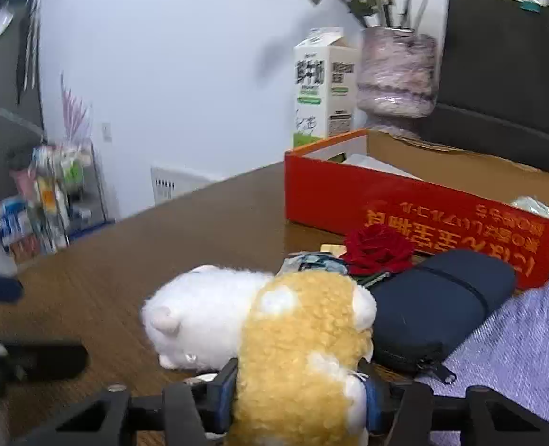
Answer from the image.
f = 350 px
Is it the surface at (31,147) or the surface at (131,226) that's farther from the camera?
Options: the surface at (131,226) | the surface at (31,147)
the surface at (31,147)
Find the depth of the surface at (369,81).
Options: 52 cm | 110 cm
52 cm
Tell me the distance between the surface at (369,81) and the surface at (43,367).
Options: 96 cm | 55 cm
55 cm
closer one? the surface at (124,445) / the surface at (285,380)
Options: the surface at (285,380) | the surface at (124,445)
the surface at (124,445)
